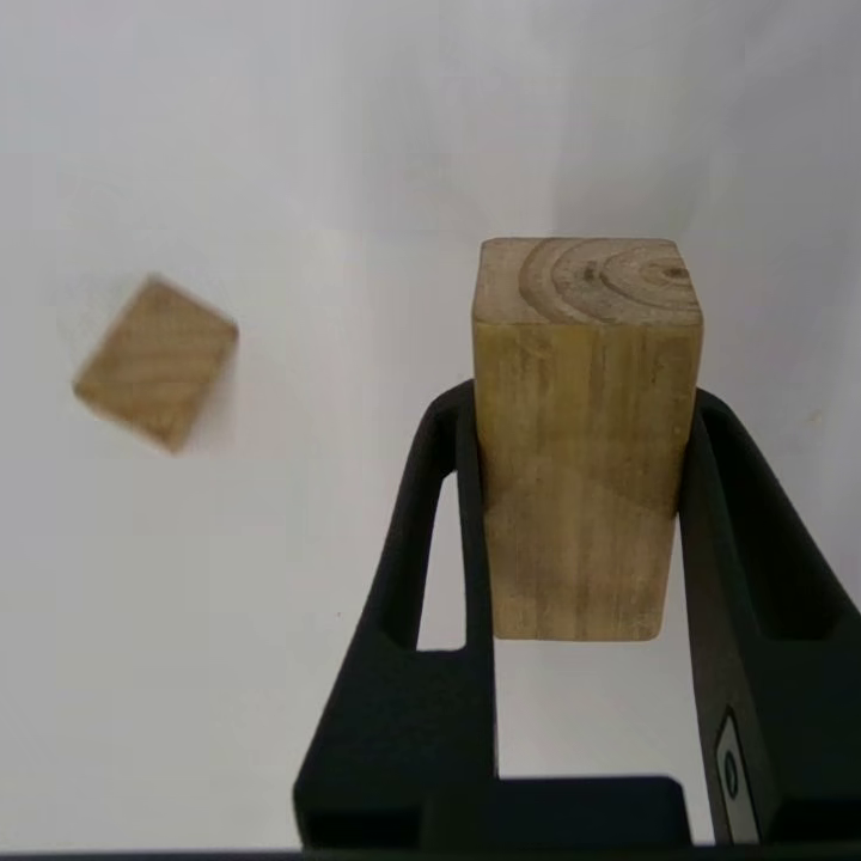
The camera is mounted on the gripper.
<question>How far does the arched block located at (586, 444) lie from the point of view of this shot?
(A) 10.9 centimeters
(B) 19.8 centimeters</question>
<answer>A</answer>
<question>i need the depth for the triangular block located at (156, 362)
(A) 82.4 centimeters
(B) 18.9 centimeters
(C) 39.4 centimeters</question>
<answer>B</answer>
<question>what length is the arched block located at (586, 444)
(A) 11.3 centimeters
(B) 6.5 centimeters</question>
<answer>B</answer>
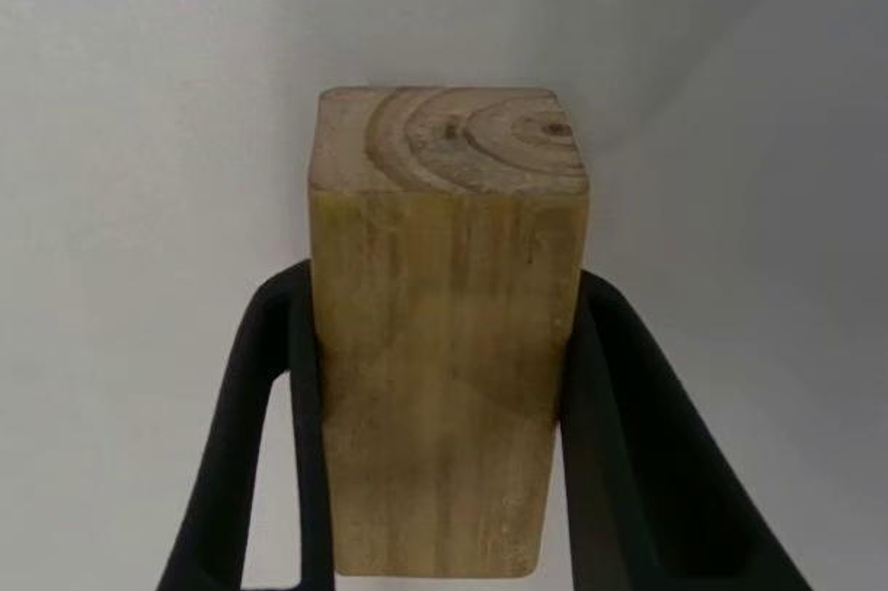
<question>How far does the arched building block located at (449, 335) lie from the point of view of this shot?
(A) 10.7 centimeters
(B) 6.4 centimeters</question>
<answer>A</answer>
<question>what length is the arched building block located at (449, 335)
(A) 3.7 centimeters
(B) 1.2 centimeters
(C) 6.5 centimeters
(D) 2.1 centimeters</question>
<answer>C</answer>
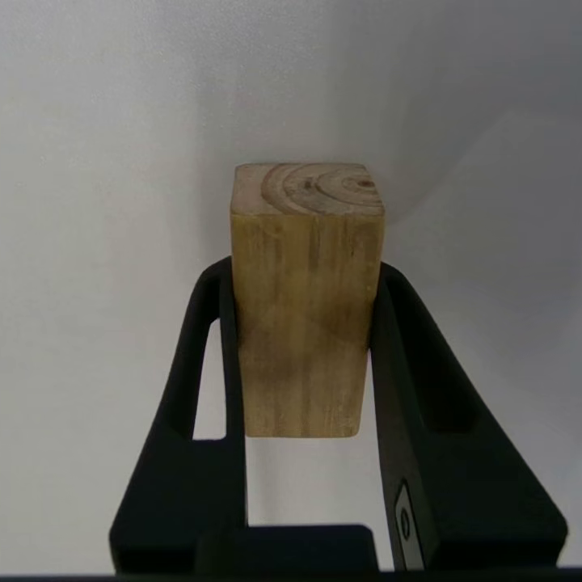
<question>How far does the arched building block located at (305, 307) lie from the point of view of this shot?
(A) 15.7 centimeters
(B) 6.6 centimeters
(C) 10.2 centimeters
(D) 4.3 centimeters</question>
<answer>C</answer>
